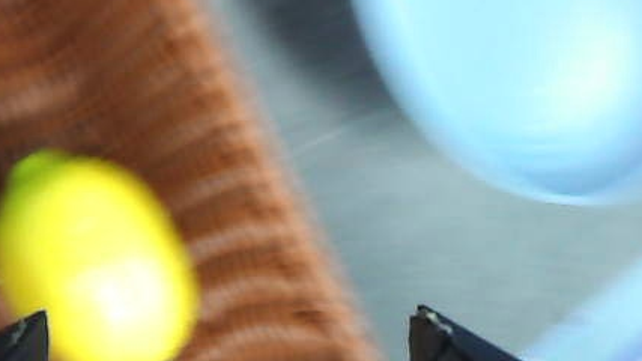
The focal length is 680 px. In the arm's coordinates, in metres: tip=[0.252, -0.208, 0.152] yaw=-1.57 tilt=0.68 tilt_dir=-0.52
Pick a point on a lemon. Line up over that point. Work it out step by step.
Lemon: pixel (89, 251)
Going straight down, the gripper lands at: (132, 337)
Error right in the picture ≈ -0.015 m
Error up in the picture ≈ 0.025 m
Picture right, in the arm's axes = (cos(yaw), sin(yaw)) = (cos(-1.57), sin(-1.57)) = (0.001, -1.000)
Picture up, in the arm's axes = (-sin(yaw), cos(yaw)) = (1.000, 0.001)
Move = error right × picture right + error up × picture up = -0.015 × (0.001, -1.000) + 0.025 × (1.000, 0.001) = (0.025, 0.015) m
Goal = tip + move = (0.252, -0.208) + (0.025, 0.015) = (0.277, -0.193) m
Length of the move = √(0.025² + 0.015²) = 0.029 m
Already lined up (within 0.02 m)? 0.029 ≥ 0.02, so no
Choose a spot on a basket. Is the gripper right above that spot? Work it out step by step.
Basket: pixel (48, 27)
Going straight down, the gripper lands at: (132, 337)
Error right in the picture ≈ -0.025 m
Error up in the picture ≈ 0.118 m
Picture right, in the arm's axes = (cos(yaw), sin(yaw)) = (cos(-1.57), sin(-1.57)) = (0.001, -1.000)
Picture up, in the arm's axes = (-sin(yaw), cos(yaw)) = (1.000, 0.001)
Move = error right × picture right + error up × picture up = -0.025 × (0.001, -1.000) + 0.118 × (1.000, 0.001) = (0.118, 0.025) m
Goal = tip + move = (0.252, -0.208) + (0.118, 0.025) = (0.370, -0.183) m
Length of the move = √(0.118² + 0.025²) = 0.121 m
Lined up (within 0.02 m)? 0.121 ≥ 0.02, so no
